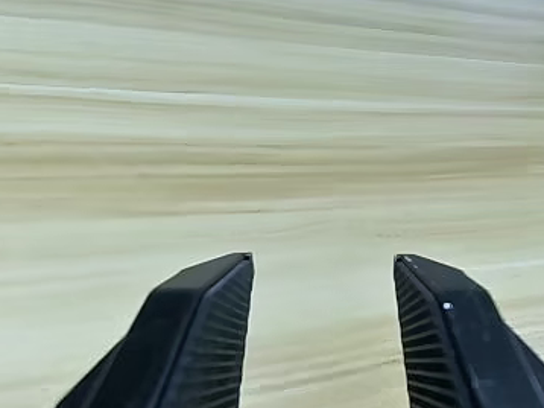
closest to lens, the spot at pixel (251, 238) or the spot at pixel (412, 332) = the spot at pixel (412, 332)
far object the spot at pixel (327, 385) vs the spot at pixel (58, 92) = the spot at pixel (58, 92)
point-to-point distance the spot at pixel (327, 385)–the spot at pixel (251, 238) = 10 cm
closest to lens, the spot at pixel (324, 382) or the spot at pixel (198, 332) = the spot at pixel (198, 332)
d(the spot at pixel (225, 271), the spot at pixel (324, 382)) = 13 cm
